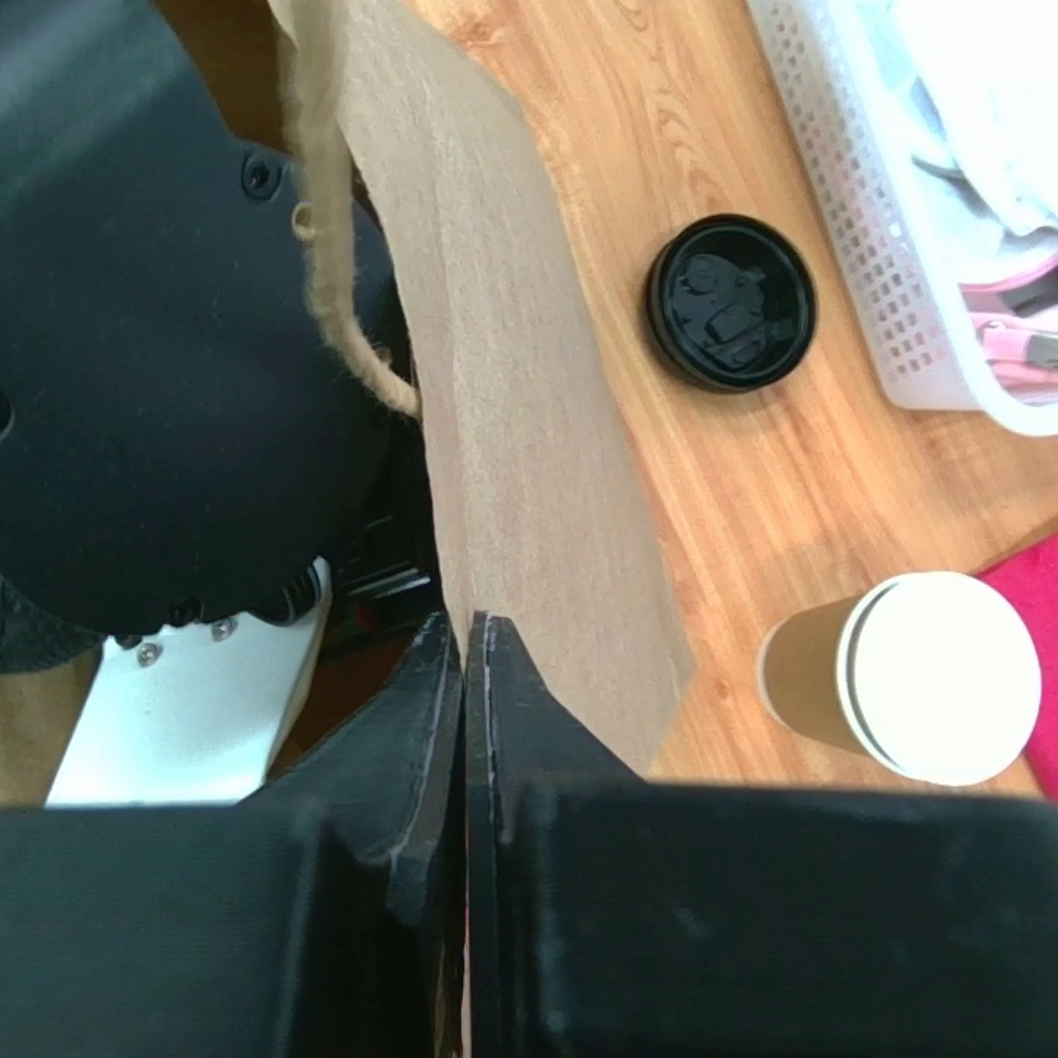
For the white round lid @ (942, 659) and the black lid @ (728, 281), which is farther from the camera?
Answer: The black lid
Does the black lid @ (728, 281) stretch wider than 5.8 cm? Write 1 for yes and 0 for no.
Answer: 1
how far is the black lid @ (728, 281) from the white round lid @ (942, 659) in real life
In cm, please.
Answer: Approx. 22.0 cm
